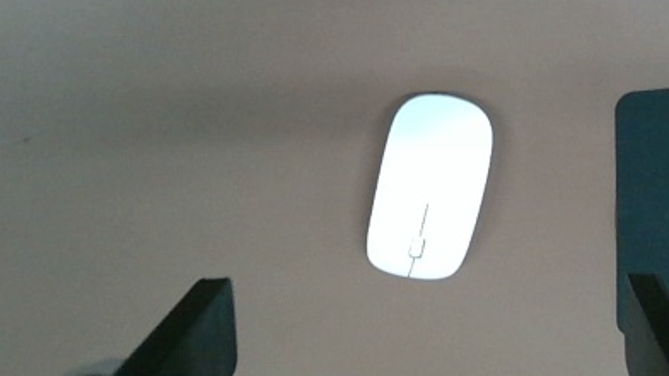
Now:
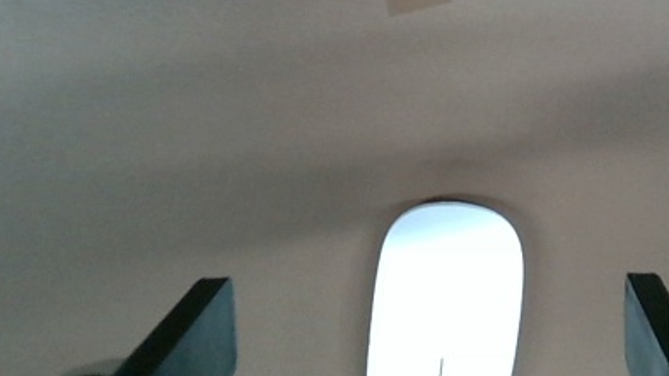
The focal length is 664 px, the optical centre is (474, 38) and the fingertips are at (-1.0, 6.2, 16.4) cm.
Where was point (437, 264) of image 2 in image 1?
[428, 138]
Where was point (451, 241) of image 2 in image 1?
[440, 122]
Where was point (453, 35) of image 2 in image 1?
out of view
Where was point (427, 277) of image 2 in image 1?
[420, 147]
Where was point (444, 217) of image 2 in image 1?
[437, 104]
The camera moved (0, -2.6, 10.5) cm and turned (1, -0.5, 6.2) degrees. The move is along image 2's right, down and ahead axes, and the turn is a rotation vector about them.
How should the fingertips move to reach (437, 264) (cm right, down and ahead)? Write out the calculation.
Match in image 1: (428, 138)
Lens distortion: small
With the camera's turn undone = (428, 138) rotated by (-1, 0.5, -6.2) degrees = (445, 154)
Shift in y = 154 - 264 = -110 px
Pixels from centre = 154 - 38 = 116 px
Depth = (focal length × move down - pixels from centre × move ahead) / shift = (664 × (-2.6) - 116 × 10.5) / (-110) = (-1726.4 - 1218) / (-110) = -2944.4 / (-110) = 26.8 cm
Right of the camera = (x - centre x) × depth / focal length = (437 - 474) × 26.8 / 664 = -1.5 cm
Down from the camera = (y - centre y) × depth / focal length = (264 - 38) × 26.8 / 664 = 9.1 cm
Offset = (right, down, depth) - fingertips = (-1.5, 9.1, 26.8) - (-1.0, 6.2, 16.4) = (-0.5, 2.9, 10.4) cm
Between the fingers? no
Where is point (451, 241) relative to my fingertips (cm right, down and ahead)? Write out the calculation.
Match in image 1: (440, 122)
Lens distortion: small
With the camera's turn undone = (440, 122) rotated by (-1, 0.5, -6.2) degrees = (456, 137)
Shift in y = 137 - 241 = -104 px
Pixels from centre = 137 - 38 = 99 px
Depth = (focal length × move down - pixels from centre × move ahead) / shift = (664 × (-2.6) - 99 × 10.5) / (-104) = (-1726.4 - 1039.5) / (-104) = -2765.9 / (-104) = 26.6 cm
Right of the camera = (x - centre x) × depth / focal length = (451 - 474) × 26.6 / 664 = -0.9 cm
Down from the camera = (y - centre y) × depth / focal length = (241 - 38) × 26.6 / 664 = 8.1 cm
Offset = (right, down, depth) - fingertips = (-0.9, 8.1, 26.6) - (-1.0, 6.2, 16.4) = (0.1, 1.9, 10.2) cm
Between the fingers? no
